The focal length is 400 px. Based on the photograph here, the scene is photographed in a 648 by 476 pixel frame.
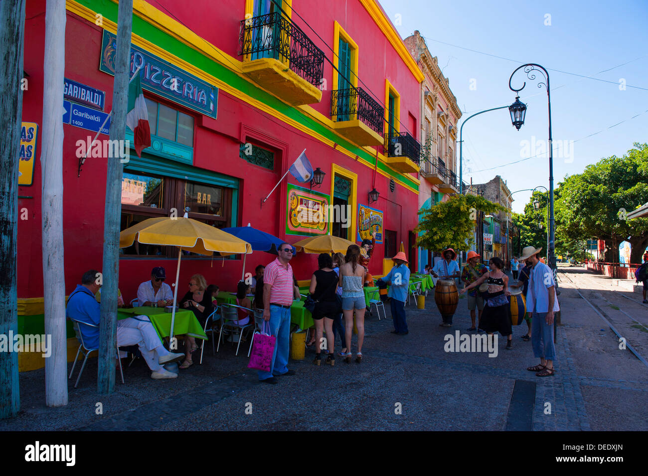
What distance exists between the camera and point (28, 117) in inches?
211

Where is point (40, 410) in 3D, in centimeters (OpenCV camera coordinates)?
(-283, 172, 403)

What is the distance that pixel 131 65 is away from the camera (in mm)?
6508

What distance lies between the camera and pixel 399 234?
18.1m

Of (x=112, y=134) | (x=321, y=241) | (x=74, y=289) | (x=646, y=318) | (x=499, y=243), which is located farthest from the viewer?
(x=499, y=243)

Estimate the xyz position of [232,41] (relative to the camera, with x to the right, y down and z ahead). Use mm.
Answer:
(-1958, -4180, 8594)

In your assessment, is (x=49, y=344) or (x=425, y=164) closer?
(x=49, y=344)

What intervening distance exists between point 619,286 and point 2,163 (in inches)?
1158

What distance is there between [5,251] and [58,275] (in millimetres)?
566

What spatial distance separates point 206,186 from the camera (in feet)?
27.2

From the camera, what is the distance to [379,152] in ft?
52.0

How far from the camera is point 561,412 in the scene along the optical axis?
4.43 metres

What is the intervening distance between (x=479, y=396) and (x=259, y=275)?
4375mm

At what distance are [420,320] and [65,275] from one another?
8.08m

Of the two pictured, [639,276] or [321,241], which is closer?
[321,241]

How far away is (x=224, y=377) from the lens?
540 centimetres

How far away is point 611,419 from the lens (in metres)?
4.21

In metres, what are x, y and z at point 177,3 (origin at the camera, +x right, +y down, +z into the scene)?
(-2.66, -4.27, 7.34)

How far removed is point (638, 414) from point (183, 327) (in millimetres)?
5591

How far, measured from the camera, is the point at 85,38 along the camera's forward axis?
5.90 meters
